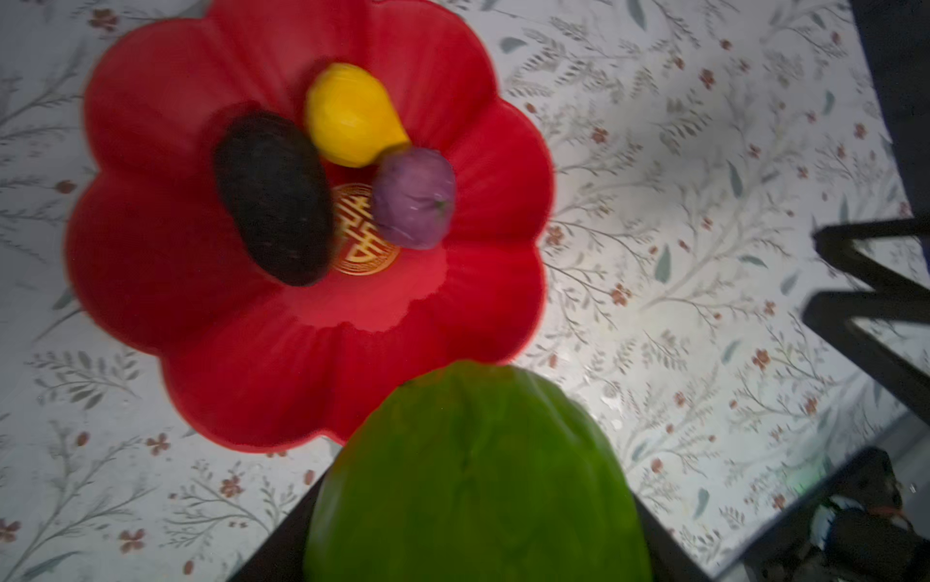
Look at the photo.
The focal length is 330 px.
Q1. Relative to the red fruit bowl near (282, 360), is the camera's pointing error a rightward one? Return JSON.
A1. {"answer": "yes"}

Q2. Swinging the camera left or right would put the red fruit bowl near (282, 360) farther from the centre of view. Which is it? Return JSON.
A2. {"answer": "right"}

